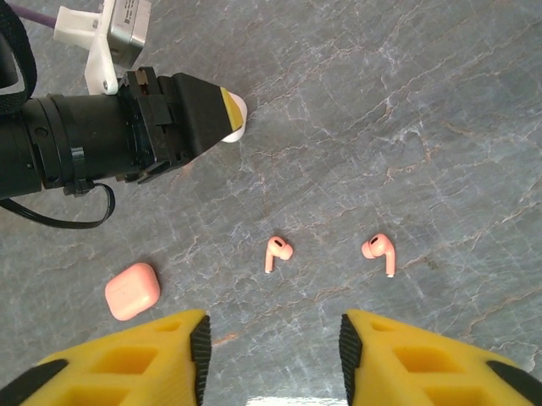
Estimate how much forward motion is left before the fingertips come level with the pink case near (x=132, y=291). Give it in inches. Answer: Approx. 7.1 in.
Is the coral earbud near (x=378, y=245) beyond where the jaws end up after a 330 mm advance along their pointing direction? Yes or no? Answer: No.
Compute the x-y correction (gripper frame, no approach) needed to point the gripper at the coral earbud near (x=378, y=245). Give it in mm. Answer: 76 mm right / 64 mm down.
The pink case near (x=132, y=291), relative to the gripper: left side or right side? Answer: Left.
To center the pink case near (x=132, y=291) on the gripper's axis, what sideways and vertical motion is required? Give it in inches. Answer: 5.4 in left / 5.8 in down.
